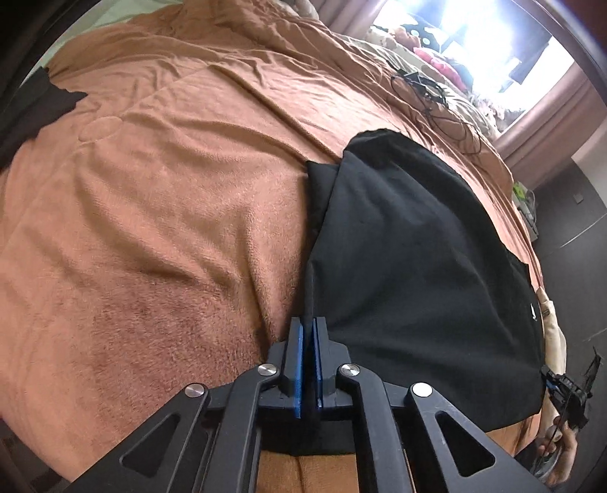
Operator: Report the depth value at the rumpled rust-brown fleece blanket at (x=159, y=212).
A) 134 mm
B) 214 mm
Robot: A
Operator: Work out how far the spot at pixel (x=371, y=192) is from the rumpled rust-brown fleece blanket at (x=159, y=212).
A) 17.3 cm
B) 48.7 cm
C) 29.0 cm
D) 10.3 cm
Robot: A
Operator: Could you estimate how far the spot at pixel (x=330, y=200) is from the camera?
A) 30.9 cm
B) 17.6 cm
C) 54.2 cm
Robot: B
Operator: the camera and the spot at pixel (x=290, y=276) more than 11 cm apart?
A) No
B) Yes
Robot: B
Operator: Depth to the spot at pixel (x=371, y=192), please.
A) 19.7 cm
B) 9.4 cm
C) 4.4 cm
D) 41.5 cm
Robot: A
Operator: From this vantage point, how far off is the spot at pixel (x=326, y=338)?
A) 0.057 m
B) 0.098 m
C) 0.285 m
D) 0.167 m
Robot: B
